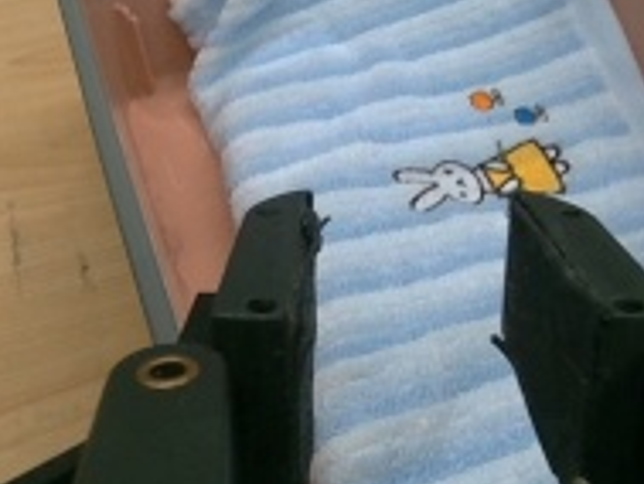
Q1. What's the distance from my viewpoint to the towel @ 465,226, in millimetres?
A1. 231

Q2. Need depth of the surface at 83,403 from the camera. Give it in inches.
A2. 8.6

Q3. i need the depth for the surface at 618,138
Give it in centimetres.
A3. 25.3

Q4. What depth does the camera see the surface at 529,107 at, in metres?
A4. 0.260

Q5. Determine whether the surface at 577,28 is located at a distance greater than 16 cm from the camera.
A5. yes

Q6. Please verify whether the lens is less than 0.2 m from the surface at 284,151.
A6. no

